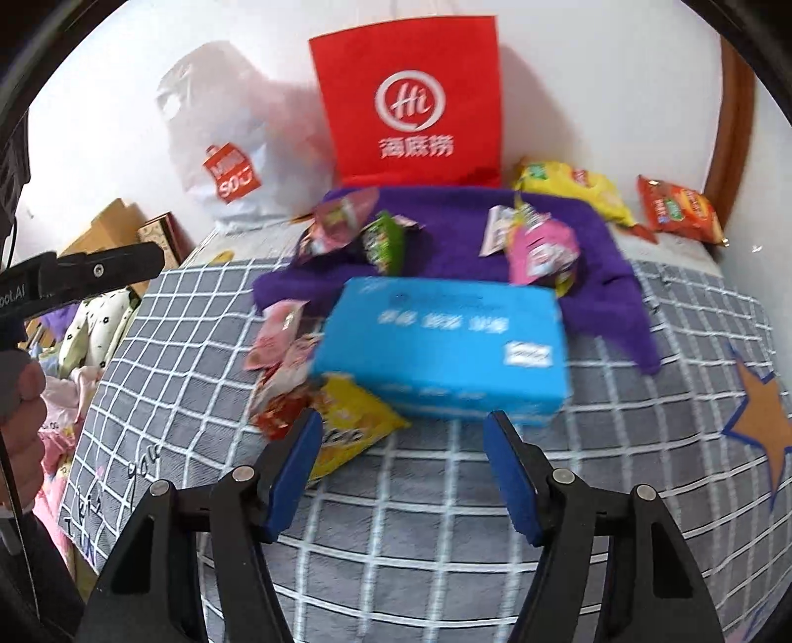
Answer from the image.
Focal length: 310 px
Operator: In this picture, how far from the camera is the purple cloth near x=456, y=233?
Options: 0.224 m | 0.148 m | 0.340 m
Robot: 0.340 m
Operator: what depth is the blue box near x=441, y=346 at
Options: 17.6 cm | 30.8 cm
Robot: 17.6 cm
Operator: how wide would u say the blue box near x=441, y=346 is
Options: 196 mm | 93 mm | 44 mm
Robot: 93 mm
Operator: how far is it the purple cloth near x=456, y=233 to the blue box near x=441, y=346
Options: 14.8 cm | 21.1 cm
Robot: 21.1 cm
